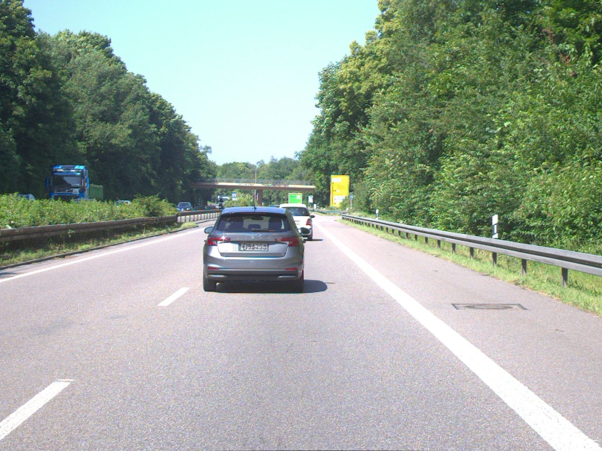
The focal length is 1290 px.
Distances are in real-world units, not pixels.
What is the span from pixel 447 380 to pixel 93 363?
3.41m

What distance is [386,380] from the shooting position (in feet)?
36.6

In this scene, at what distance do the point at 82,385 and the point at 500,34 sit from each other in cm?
3527

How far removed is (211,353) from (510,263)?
1990 cm

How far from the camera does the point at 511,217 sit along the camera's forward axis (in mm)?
34608

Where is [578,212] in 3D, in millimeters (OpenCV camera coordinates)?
(6372, -295, 29500)

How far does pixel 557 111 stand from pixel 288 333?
21.2 metres

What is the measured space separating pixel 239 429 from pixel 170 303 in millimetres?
10830

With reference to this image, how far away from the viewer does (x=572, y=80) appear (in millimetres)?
34457

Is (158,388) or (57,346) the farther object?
(57,346)

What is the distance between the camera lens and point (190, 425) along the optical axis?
8855 millimetres

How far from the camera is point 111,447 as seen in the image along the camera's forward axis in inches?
318

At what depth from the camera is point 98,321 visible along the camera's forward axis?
1642 centimetres

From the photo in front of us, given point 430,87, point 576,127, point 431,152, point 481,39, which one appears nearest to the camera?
point 576,127

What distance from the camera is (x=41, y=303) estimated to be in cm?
1892

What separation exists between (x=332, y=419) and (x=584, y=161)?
25004 mm

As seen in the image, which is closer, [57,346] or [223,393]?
[223,393]

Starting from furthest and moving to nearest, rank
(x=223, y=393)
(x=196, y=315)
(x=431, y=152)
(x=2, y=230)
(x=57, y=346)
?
1. (x=431, y=152)
2. (x=2, y=230)
3. (x=196, y=315)
4. (x=57, y=346)
5. (x=223, y=393)

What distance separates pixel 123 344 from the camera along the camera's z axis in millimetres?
13729

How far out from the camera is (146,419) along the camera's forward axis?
909cm

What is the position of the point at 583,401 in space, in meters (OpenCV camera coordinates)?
(2.20, 1.36, 10.00)

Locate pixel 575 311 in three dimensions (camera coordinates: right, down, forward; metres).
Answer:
(3.93, 1.22, 18.46)

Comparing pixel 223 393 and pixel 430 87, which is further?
pixel 430 87
